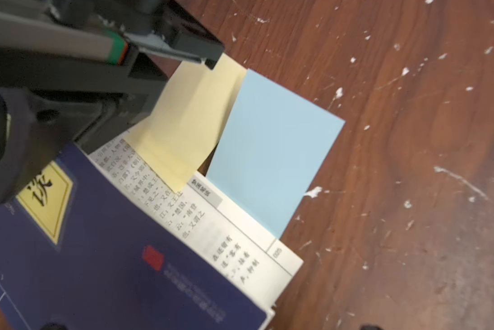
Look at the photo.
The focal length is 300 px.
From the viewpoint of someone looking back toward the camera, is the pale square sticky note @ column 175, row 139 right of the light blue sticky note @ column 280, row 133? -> yes
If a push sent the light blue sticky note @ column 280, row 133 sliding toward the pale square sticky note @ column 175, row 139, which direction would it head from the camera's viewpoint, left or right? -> left
